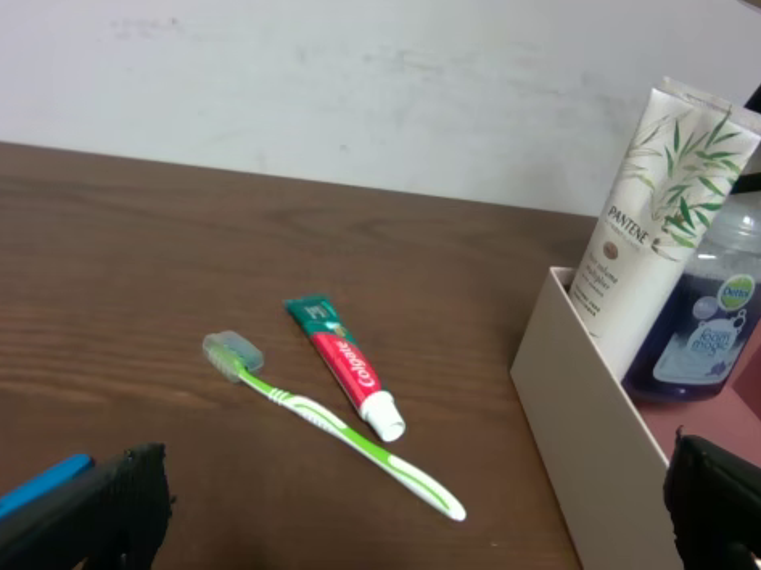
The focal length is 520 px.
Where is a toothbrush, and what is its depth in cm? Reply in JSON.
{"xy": [234, 355], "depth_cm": 32.4}
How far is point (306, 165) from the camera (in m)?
0.59
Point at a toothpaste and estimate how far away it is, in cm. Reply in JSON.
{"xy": [312, 311], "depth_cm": 37.5}
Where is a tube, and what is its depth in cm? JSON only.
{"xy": [699, 136], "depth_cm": 23.7}
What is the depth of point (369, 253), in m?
0.48
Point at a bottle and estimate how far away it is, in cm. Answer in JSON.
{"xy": [731, 279], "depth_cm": 29.0}
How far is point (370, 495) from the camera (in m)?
0.28
